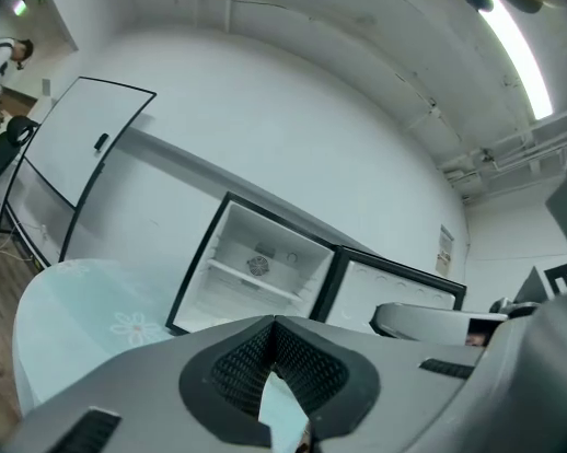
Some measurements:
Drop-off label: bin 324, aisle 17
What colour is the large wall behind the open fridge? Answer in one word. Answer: White
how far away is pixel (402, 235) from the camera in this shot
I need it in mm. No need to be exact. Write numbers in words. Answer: one thousand two hundred ninety-four millimetres
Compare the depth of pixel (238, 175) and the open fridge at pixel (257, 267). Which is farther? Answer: pixel (238, 175)
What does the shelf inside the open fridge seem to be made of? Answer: It seems to be made of plastic or glass.
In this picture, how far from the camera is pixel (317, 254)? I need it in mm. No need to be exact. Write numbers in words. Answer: five hundred forty-eight millimetres
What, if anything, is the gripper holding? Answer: The gripper doesn't appear to be holding anything.
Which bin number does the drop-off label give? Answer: Bin 324
